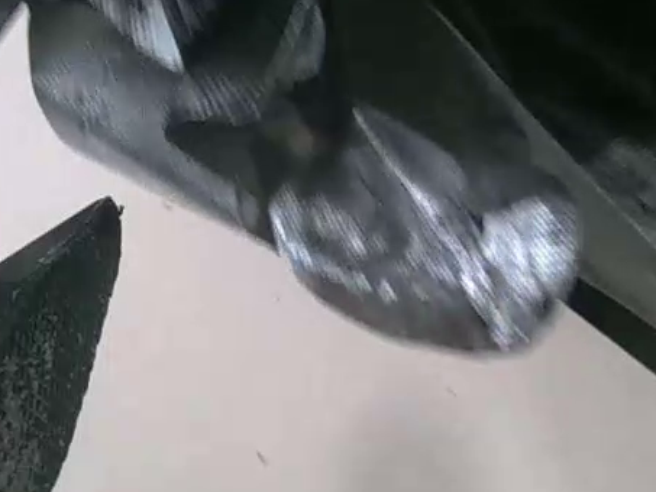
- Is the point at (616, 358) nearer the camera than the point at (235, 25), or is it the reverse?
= point at (235, 25)
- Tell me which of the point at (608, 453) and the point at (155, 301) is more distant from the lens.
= point at (155, 301)
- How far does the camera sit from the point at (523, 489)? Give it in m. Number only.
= 0.373
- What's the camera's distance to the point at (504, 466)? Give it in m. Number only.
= 0.372
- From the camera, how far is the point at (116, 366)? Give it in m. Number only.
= 0.469
